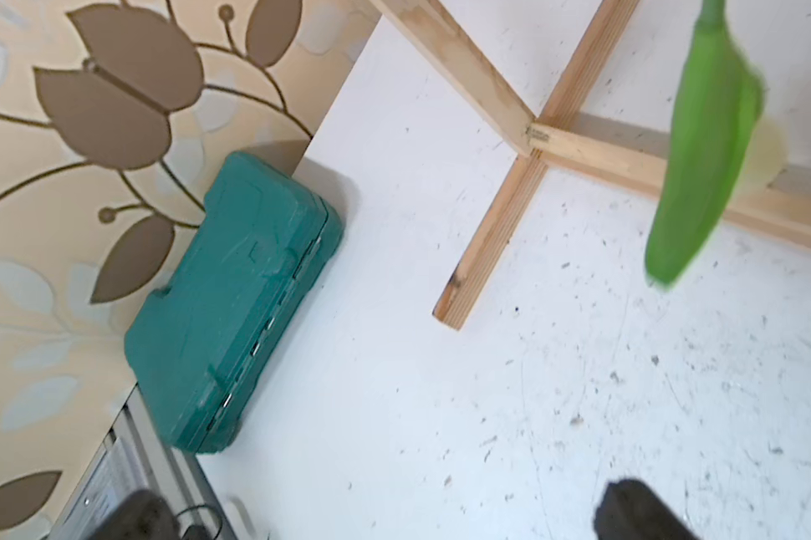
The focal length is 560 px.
1. How far apart are the fingertips and the teal case near (208, 327)? Answer in a sentence.
The Euclidean distance from the gripper fingertips to the teal case near (208, 327) is 17.7 in.
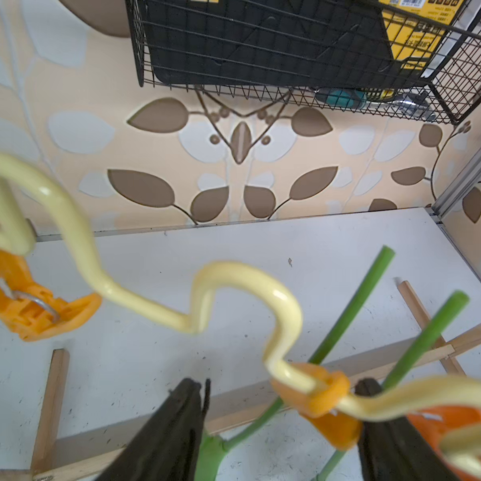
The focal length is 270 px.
2. How far apart are the fingertips and the orange clothespin near (308, 406)? Answer in a sentence.
The Euclidean distance from the gripper fingertips to the orange clothespin near (308, 406) is 1.0 in.
